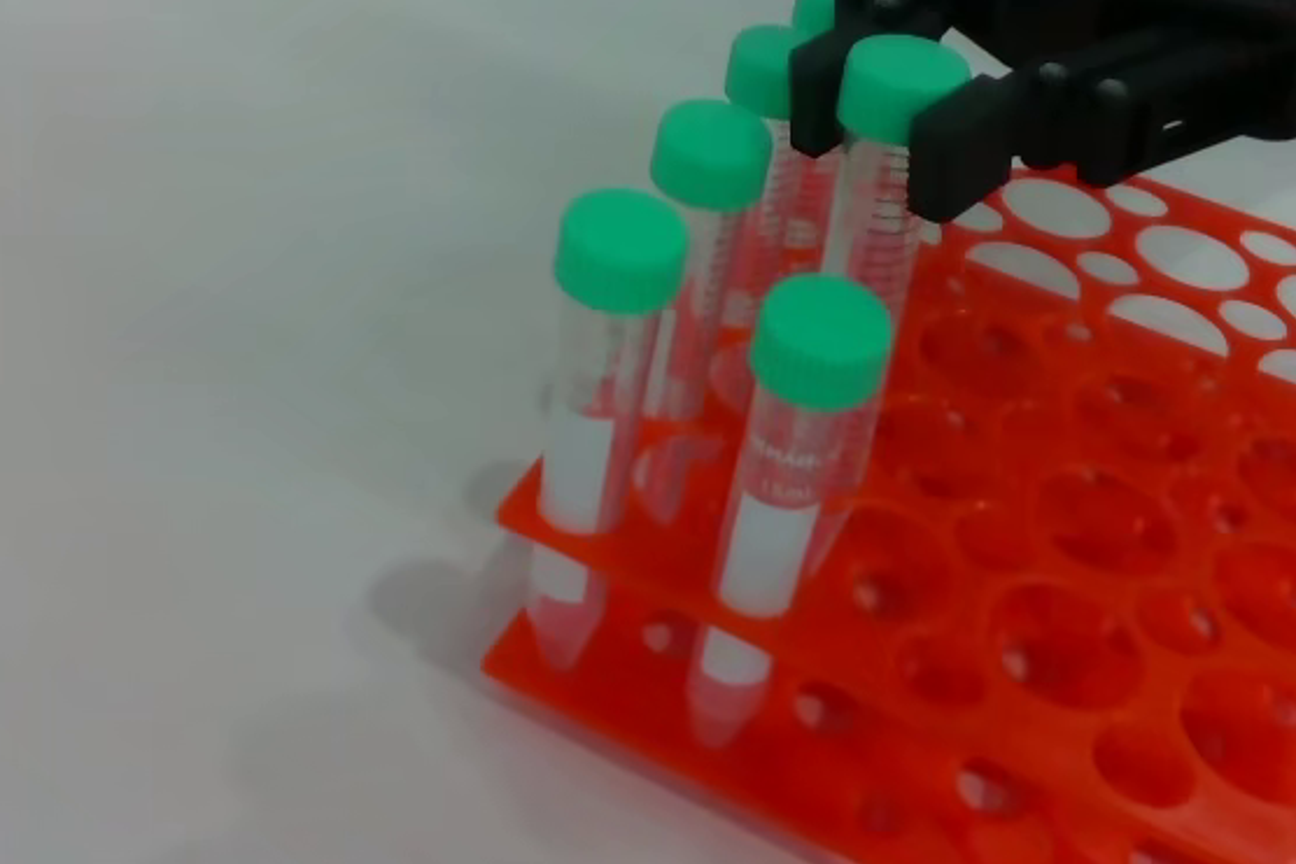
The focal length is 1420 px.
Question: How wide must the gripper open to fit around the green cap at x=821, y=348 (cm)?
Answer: I'd say 2.0 cm.

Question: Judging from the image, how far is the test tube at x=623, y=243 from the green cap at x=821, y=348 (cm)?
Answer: About 3.6 cm.

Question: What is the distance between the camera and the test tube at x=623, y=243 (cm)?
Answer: Roughly 22.2 cm.

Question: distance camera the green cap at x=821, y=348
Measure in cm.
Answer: That's 21.1 cm.

